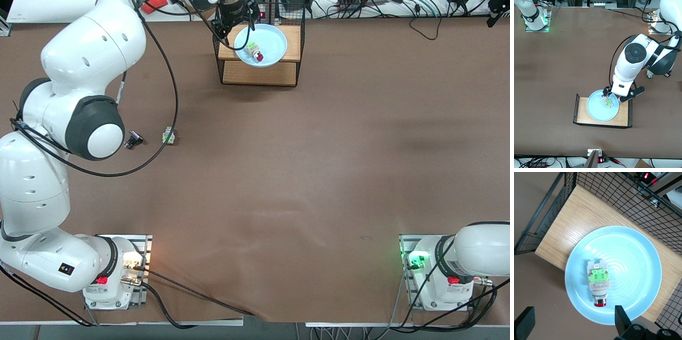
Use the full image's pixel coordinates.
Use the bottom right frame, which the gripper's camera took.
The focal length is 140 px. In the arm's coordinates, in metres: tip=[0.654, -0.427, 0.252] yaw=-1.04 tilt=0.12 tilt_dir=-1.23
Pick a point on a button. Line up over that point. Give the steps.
Button: pixel (599, 284)
Spot straight below the gripper: (572, 286)
Gap right in the picture ~ 0.045 m
Gap up in the picture ~ 0.007 m
Picture right, in the arm's axes = (cos(yaw), sin(yaw)) = (cos(-1.04), sin(-1.04)) = (0.506, -0.862)
Picture up, in the arm's axes = (-sin(yaw), cos(yaw)) = (0.862, 0.506)
Move = gap right * picture right + gap up * picture up = 0.045 * (0.506, -0.862) + 0.007 * (0.862, 0.506) = (0.029, -0.035) m
Goal = tip + move = (0.654, -0.427) + (0.029, -0.035) = (0.683, -0.462) m
Length of the move = sqrt(0.029**2 + (-0.035)**2) = 0.045 m
Lined up before the move (within 0.02 m)? 0.045 >= 0.02, so no
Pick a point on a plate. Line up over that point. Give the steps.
Plate: pixel (635, 266)
Spot straight below the gripper: (572, 286)
Gap right in the picture ~ 0.127 m
Gap up in the picture ~ 0.030 m
Picture right, in the arm's axes = (cos(yaw), sin(yaw)) = (cos(-1.04), sin(-1.04)) = (0.506, -0.862)
Picture up, in the arm's axes = (-sin(yaw), cos(yaw)) = (0.862, 0.506)
Move = gap right * picture right + gap up * picture up = 0.127 * (0.506, -0.862) + 0.030 * (0.862, 0.506) = (0.090, -0.094) m
Goal = tip + move = (0.654, -0.427) + (0.090, -0.094) = (0.744, -0.521) m
Length of the move = sqrt(0.090**2 + (-0.094)**2) = 0.130 m
Lined up before the move (within 0.02 m)? 0.130 >= 0.02, so no
